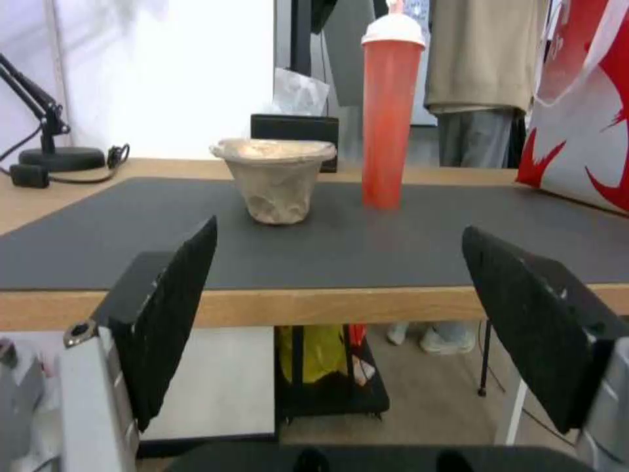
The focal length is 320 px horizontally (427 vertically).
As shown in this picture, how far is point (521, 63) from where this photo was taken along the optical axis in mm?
1138

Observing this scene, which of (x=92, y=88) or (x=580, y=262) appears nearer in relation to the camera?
(x=580, y=262)

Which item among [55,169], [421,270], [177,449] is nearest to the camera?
[421,270]

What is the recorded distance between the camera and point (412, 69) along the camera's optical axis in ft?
1.369

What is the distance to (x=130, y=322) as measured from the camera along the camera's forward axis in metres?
0.077

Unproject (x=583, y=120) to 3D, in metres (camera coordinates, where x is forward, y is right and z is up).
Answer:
(0.504, 0.437, 0.140)

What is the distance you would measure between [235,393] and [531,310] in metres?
1.096

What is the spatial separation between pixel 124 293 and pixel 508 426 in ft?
4.614

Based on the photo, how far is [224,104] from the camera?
84.8cm

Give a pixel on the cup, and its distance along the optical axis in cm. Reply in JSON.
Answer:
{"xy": [390, 111], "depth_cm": 42.8}

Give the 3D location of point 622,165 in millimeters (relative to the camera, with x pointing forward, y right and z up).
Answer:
(473, 469, 81)

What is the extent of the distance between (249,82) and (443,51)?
89.3 cm

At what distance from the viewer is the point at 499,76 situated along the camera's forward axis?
3.836ft

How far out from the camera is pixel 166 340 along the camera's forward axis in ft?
0.306

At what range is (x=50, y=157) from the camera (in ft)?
2.064

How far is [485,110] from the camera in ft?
3.986

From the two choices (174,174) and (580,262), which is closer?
(580,262)

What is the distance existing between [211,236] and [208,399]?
3.496ft

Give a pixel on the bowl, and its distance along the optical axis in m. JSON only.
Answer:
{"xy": [274, 178], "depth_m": 0.336}
